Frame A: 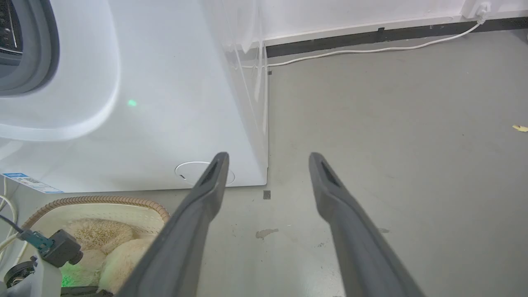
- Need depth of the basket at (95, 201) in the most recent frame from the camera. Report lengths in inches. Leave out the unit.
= 13.1
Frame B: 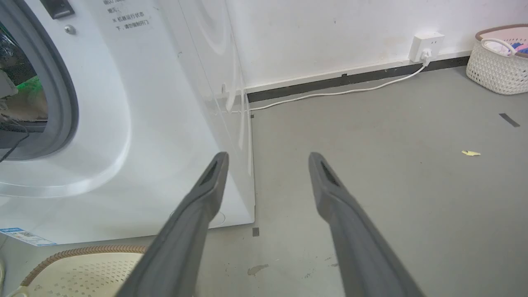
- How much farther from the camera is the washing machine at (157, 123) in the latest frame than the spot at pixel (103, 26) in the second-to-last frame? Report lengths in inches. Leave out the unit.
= 2.3
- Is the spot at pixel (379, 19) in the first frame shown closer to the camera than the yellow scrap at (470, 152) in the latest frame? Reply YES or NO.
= NO
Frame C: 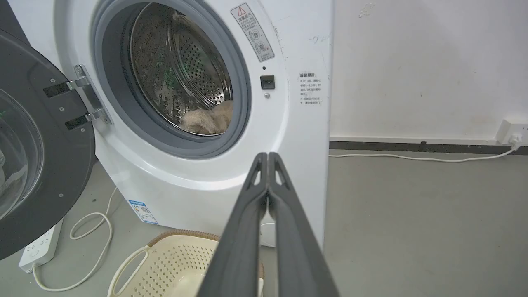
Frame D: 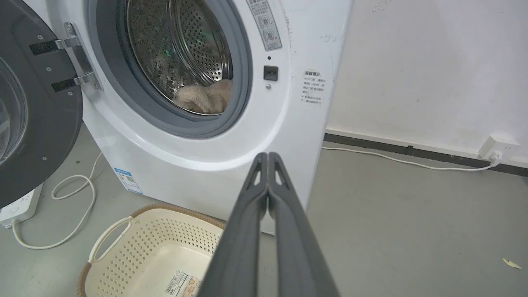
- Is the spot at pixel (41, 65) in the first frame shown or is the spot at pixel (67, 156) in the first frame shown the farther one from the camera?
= spot at pixel (67, 156) in the first frame shown
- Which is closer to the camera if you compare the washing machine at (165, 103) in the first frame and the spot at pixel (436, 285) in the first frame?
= washing machine at (165, 103) in the first frame
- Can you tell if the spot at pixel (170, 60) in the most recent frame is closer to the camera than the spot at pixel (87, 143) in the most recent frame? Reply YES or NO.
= YES
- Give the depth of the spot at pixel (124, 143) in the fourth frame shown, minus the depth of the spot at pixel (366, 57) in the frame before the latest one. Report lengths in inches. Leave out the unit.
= -7.2
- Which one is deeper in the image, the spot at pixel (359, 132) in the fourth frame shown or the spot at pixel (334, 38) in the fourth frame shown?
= spot at pixel (359, 132) in the fourth frame shown
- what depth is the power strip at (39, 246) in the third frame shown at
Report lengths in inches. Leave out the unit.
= 25.9
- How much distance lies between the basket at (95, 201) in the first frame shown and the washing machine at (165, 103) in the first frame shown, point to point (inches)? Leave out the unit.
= 9.5
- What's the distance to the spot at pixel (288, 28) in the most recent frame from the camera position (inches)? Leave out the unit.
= 9.9
